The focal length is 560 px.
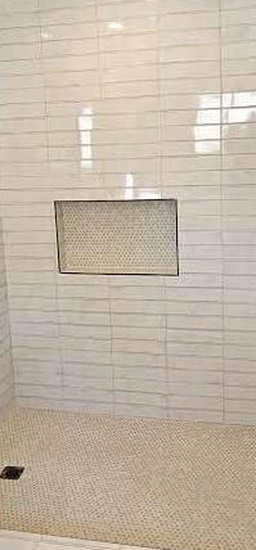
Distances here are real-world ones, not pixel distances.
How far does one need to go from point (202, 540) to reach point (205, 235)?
1.30 m

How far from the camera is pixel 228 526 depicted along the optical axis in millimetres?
2185

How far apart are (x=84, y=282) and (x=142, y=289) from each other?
0.31 m

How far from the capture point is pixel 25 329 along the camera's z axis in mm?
3082

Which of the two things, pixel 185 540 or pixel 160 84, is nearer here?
pixel 185 540

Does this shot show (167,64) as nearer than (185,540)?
No

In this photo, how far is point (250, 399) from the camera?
2.88m

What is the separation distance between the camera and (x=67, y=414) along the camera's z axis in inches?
123

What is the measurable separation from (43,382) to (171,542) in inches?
49.8

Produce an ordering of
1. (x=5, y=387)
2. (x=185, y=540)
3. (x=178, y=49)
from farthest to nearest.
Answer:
(x=5, y=387)
(x=178, y=49)
(x=185, y=540)

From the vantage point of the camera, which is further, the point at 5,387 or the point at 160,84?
the point at 5,387

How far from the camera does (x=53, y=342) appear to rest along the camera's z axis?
3058mm

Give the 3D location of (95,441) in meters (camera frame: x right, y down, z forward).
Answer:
(-0.16, 0.81, 2.84)

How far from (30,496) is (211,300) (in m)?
1.20

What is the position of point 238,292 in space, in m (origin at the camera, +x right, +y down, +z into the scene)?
(0.54, 0.07, 2.74)

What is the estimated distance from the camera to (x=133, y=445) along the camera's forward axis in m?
2.80

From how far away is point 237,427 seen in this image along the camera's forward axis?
2920 millimetres

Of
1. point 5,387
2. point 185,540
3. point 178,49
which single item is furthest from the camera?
point 5,387

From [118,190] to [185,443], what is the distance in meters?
1.28

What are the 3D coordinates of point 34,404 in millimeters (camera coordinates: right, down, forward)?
(-521, 703, 3193)

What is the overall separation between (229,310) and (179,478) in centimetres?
80

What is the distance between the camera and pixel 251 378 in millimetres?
2844

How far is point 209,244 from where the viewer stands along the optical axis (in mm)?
2718
